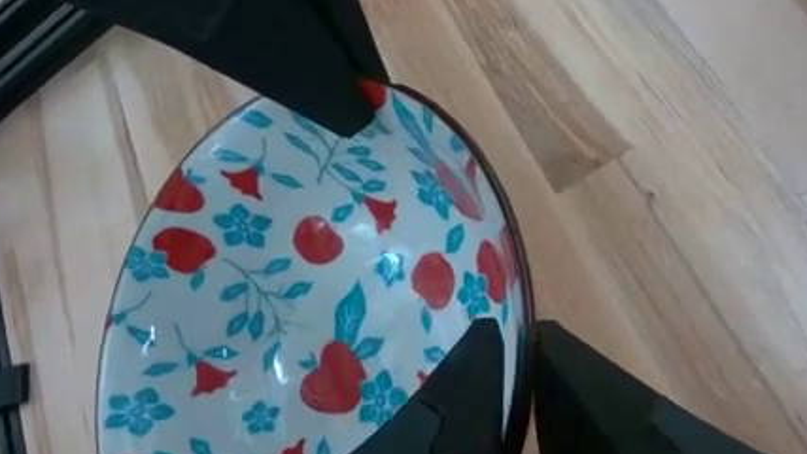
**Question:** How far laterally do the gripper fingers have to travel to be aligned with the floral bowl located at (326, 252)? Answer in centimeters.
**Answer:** Maybe 4.4 cm left.

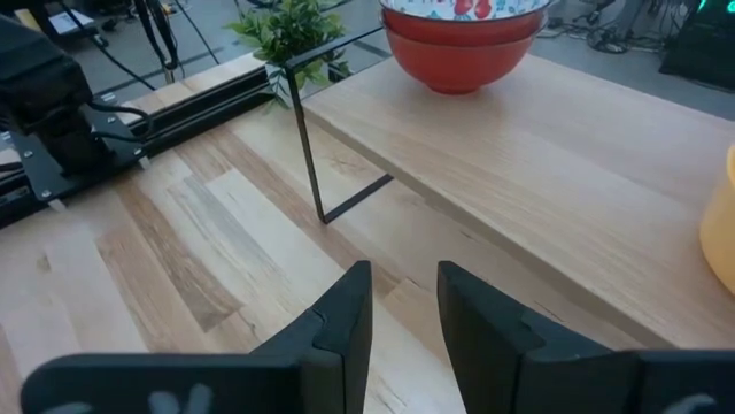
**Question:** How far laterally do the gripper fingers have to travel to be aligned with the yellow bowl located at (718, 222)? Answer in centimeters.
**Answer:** Maybe 14.8 cm right.

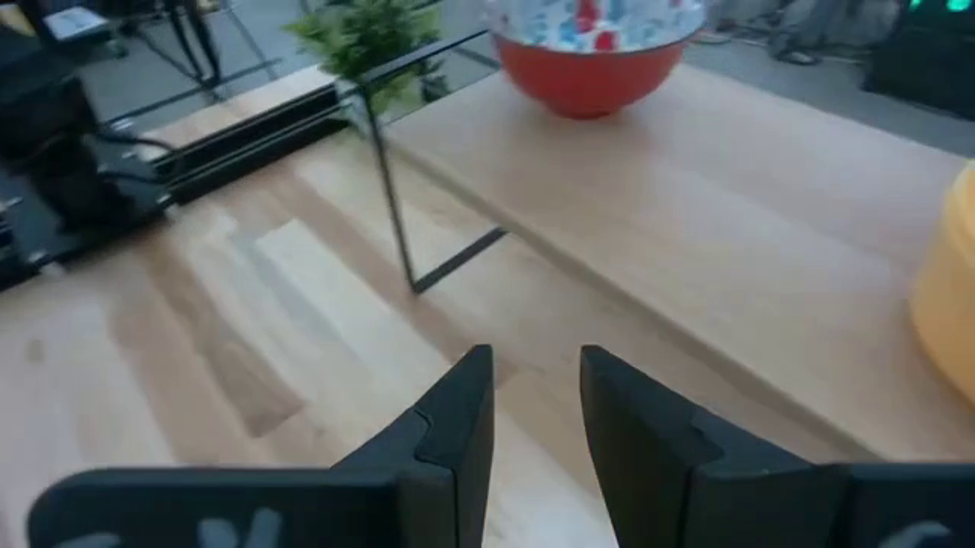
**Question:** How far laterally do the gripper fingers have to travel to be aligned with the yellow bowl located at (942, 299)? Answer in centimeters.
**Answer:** Maybe 13.9 cm right.

